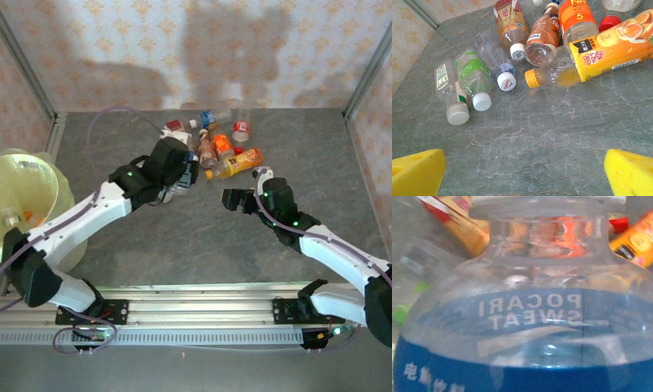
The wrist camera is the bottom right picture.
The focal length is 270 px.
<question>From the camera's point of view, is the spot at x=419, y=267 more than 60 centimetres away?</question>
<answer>no</answer>
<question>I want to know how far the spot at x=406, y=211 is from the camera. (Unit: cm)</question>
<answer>42.1 centimetres</answer>
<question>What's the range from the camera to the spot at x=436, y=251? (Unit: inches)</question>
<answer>13.1 inches</answer>
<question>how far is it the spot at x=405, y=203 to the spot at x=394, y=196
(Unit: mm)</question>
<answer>24 millimetres</answer>
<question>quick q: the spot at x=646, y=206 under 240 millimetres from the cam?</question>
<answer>no</answer>
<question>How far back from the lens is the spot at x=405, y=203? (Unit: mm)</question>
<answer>428 millimetres</answer>
